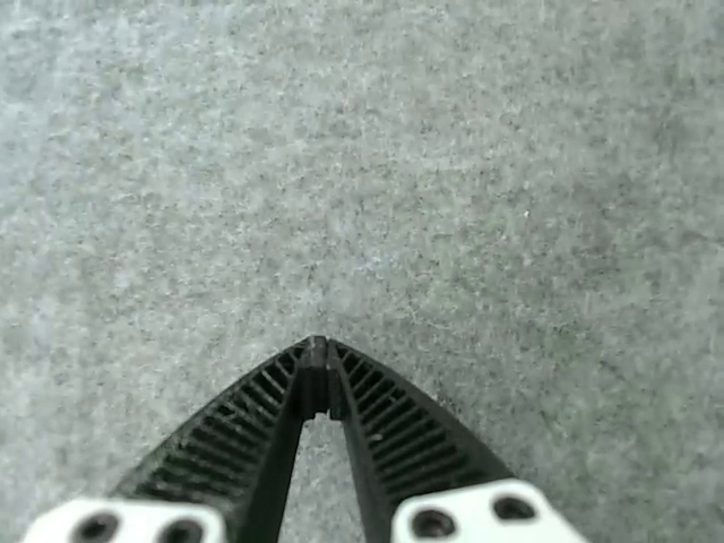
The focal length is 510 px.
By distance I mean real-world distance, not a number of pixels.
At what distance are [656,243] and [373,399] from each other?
0.09 meters

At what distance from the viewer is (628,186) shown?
13.6 cm

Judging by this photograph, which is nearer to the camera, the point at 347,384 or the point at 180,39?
the point at 347,384

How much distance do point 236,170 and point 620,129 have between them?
0.10 meters

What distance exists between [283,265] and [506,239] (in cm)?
6.0

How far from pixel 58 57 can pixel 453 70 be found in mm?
120

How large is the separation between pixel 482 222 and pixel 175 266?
8.6cm

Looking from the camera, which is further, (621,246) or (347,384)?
(621,246)

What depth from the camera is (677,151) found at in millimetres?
136

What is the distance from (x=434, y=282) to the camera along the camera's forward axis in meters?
0.14

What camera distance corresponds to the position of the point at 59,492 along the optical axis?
0.14 meters

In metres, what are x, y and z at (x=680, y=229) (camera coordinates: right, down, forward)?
(0.085, -0.010, 0.133)

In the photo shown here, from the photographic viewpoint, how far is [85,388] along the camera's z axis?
5.62 inches

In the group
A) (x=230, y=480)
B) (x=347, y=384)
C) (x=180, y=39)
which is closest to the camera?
(x=230, y=480)

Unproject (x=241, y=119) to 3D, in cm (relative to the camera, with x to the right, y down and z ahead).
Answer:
(-3.2, -4.3, 14.9)

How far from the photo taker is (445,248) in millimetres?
138

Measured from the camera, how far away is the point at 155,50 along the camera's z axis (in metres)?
0.16

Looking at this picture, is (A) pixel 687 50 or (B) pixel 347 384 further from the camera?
(A) pixel 687 50

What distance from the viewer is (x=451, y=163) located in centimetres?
14.1

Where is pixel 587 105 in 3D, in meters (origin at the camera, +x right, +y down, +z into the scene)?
(0.064, -0.043, 0.140)

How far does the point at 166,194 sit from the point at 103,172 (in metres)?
0.02

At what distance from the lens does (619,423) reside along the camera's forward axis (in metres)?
0.13

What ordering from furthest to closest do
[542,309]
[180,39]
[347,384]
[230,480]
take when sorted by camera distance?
[180,39] > [542,309] > [347,384] > [230,480]
